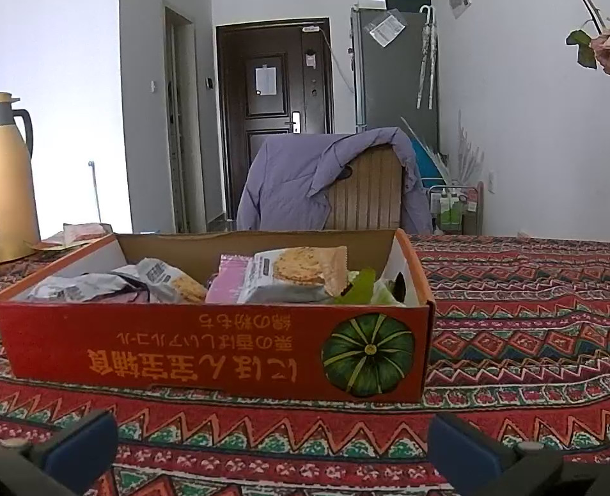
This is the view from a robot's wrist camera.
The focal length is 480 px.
Measured in 3D, the distance from point [382, 102] to point [81, 6] is 2.12 m.
Along the camera's viewing axis, point [251, 418] is 0.29 m out.
Along the camera's viewing axis, point [382, 102] is 3.13 m out.
Going straight from point [433, 375] to point [213, 18] covers 5.09 m.
